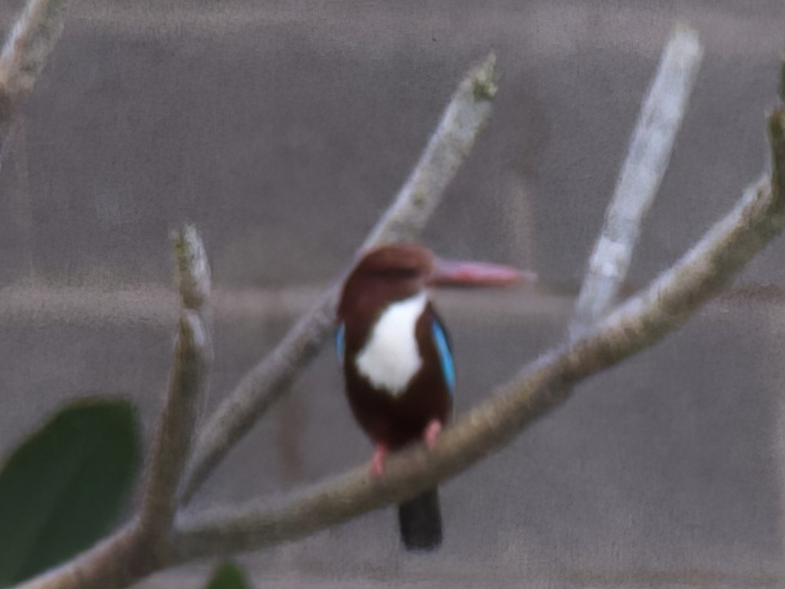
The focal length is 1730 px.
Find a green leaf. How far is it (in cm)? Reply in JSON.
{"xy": [52, 501], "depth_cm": 133.8}
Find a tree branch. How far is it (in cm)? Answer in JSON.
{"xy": [324, 310], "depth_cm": 126.9}
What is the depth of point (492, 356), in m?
1.34
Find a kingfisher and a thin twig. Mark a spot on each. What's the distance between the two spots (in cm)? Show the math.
Kingfisher: at (405, 360), depth: about 124.3 cm
Thin twig: at (554, 366), depth: about 113.1 cm
Gap in the image plane: about 10.2 cm
Depth gap = 124.3 - 113.1 = 11.2 cm
Distance = sqrt(gap in the image plane^2 + depth gap^2) = sqrt(10.2^2 + 11.2^2) = 15.1 cm
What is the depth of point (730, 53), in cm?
135.0
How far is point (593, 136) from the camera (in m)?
1.35
